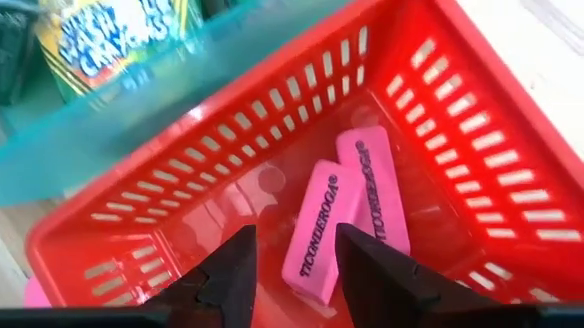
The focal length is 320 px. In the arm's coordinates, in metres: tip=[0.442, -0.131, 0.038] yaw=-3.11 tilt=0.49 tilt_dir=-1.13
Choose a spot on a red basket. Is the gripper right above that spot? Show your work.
Red basket: pixel (504, 190)
Where the gripper would land: (307, 232)
Gap right in the image ~ 0.067 m
Gap up in the image ~ 0.015 m
Image right, in the arm's axes = (cos(yaw), sin(yaw)) = (cos(-3.11), sin(-3.11)) = (-1.000, -0.032)
Image up, in the arm's axes = (-sin(yaw), cos(yaw)) = (0.032, -1.000)
Move = gap right * image right + gap up * image up = 0.067 * (-1.000, -0.032) + 0.015 * (0.032, -1.000) = (-0.067, -0.017) m
New position = tip + move = (0.442, -0.131) + (-0.067, -0.017) = (0.375, -0.148) m
Length of the move = sqrt((-0.067)**2 + (-0.017)**2) = 0.069 m
Lined up (within 0.02 m)? 0.069 >= 0.02, so no
